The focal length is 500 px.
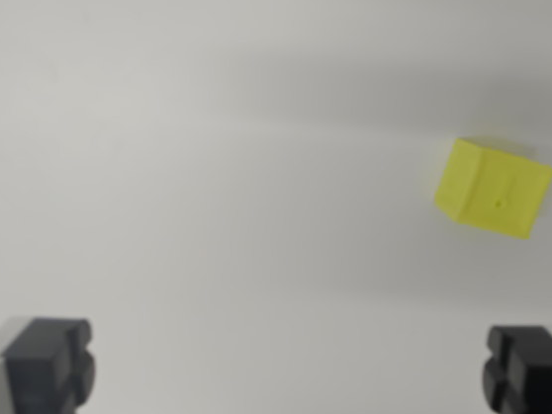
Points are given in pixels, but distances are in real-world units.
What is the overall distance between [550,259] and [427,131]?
0.498 ft

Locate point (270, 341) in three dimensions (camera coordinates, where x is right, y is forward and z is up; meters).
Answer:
(-0.005, 0.430, -0.115)

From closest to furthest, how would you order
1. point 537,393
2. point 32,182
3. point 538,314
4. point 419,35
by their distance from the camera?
1. point 537,393
2. point 419,35
3. point 32,182
4. point 538,314

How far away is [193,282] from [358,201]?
151 mm

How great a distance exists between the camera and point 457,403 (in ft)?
1.458

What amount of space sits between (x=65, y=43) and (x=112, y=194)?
0.374ft

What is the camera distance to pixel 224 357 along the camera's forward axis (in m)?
0.433

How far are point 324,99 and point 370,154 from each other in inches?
2.21

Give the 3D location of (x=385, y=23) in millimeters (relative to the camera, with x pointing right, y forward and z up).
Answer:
(80, 364, 135)

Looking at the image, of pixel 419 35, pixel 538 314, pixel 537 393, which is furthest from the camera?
pixel 538 314

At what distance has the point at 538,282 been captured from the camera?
0.415 meters

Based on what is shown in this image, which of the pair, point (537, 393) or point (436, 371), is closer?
point (537, 393)

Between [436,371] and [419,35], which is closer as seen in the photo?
[419,35]

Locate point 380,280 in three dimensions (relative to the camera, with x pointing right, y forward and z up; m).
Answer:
(0.087, 0.416, -0.061)

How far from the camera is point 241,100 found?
0.379m

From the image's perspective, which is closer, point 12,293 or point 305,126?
point 305,126

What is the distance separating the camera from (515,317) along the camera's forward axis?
0.423 m

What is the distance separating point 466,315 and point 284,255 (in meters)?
0.164

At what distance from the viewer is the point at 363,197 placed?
1.307 ft

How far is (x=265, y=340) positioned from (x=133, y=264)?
12.8 centimetres

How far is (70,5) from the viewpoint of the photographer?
36.2 cm

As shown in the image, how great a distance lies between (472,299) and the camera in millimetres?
420

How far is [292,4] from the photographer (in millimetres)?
362
